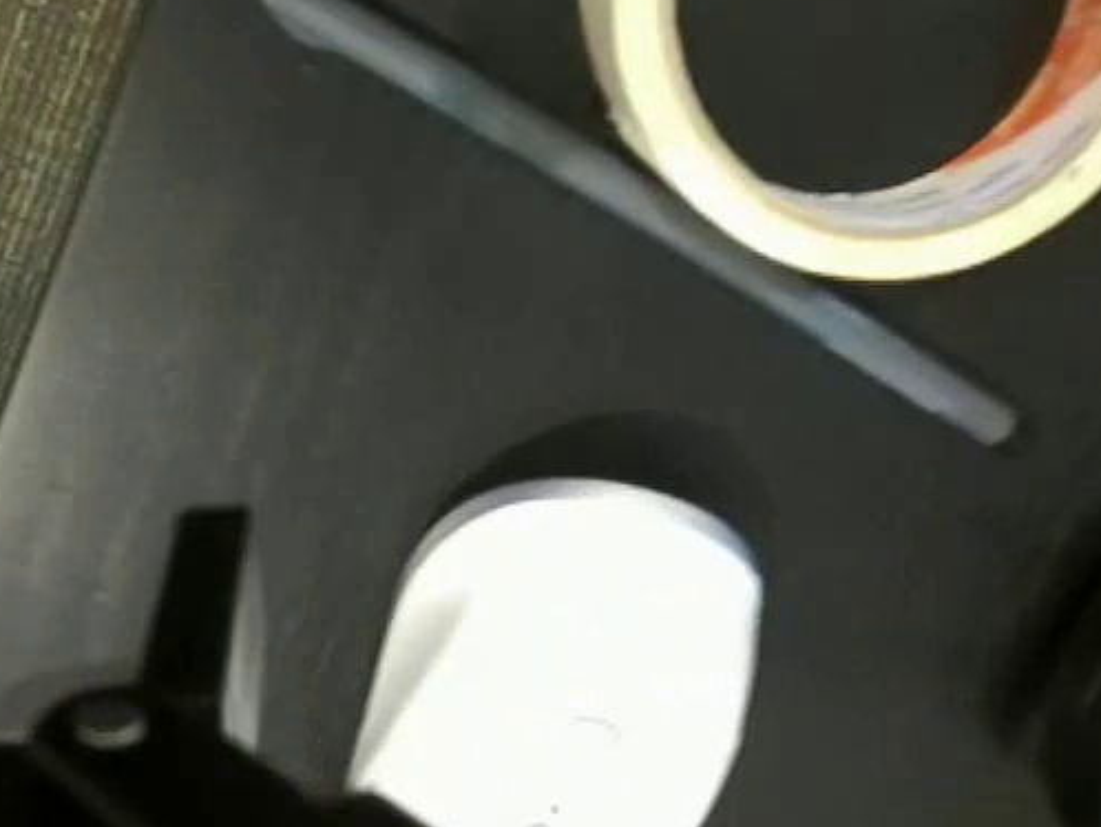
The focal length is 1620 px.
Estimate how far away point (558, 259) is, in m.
0.275
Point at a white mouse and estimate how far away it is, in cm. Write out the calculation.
Position in the image: (562, 679)
Opposite edges: (398, 597), (731, 763)
Apparent size = √((731 - 398)² + (763 - 597)²) = 372 px
Real size ≈ 6.4 cm
Depth = focal length · real size / apparent size = 1620 · 6.4 / 372 = 27.9 cm
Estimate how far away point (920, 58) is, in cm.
27.0
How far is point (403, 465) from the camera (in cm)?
28.4
